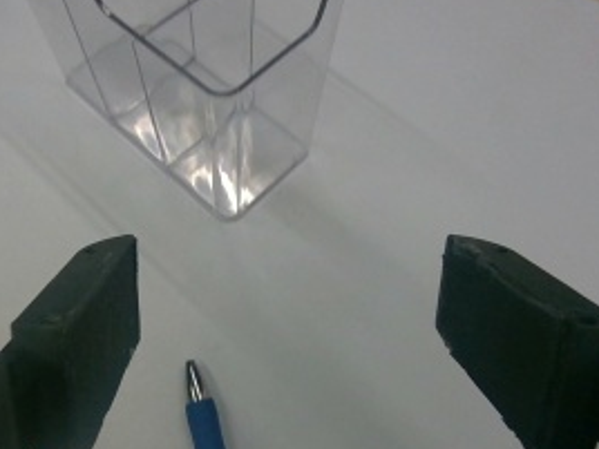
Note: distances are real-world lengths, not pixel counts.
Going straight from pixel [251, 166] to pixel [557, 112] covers 16.8 centimetres.
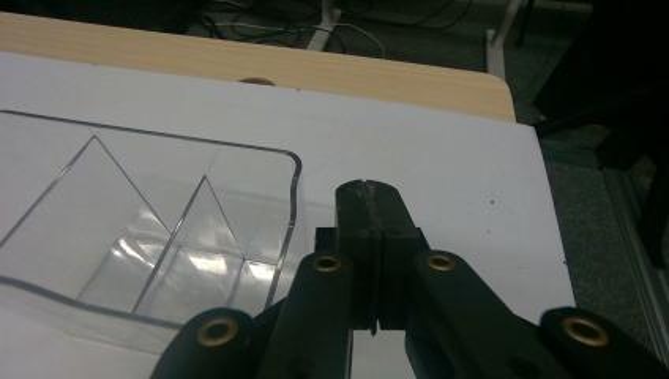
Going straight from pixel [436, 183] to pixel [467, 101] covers 12.7 centimetres.
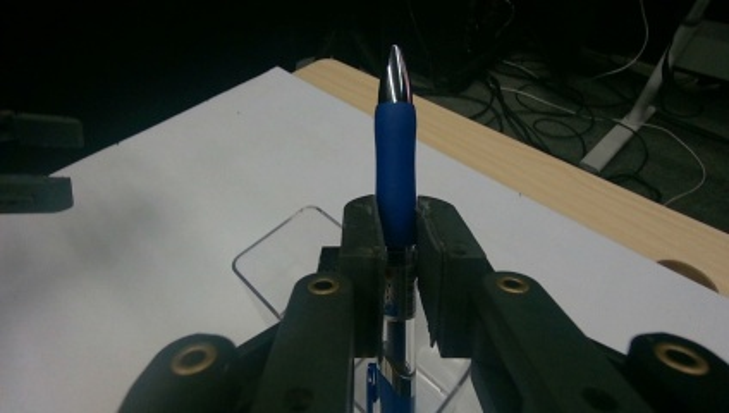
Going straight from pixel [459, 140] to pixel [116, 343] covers 39.5 centimetres.
